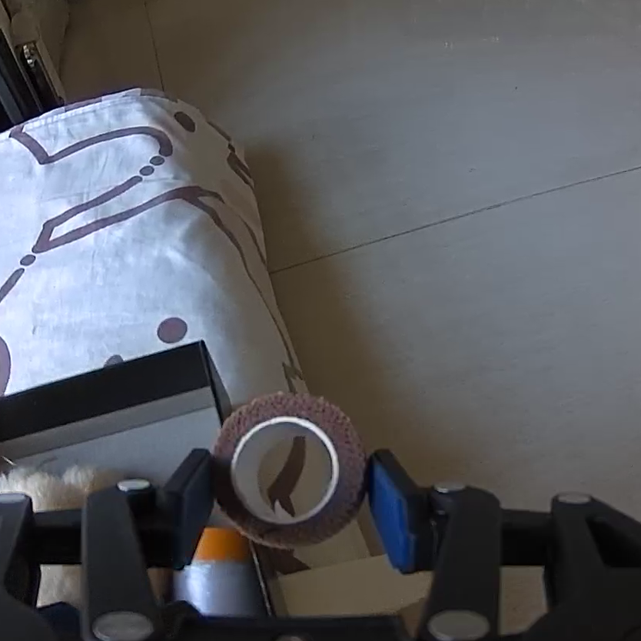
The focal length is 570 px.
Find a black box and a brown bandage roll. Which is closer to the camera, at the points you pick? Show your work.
Black box: pixel (140, 414), depth: about 30.3 cm
Brown bandage roll: pixel (277, 418), depth: about 12.1 cm
Comparison: 12.1 < 30.3
Closer to the camera: brown bandage roll
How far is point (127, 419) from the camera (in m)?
0.303
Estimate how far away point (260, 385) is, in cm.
34.6
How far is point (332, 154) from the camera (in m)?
0.685
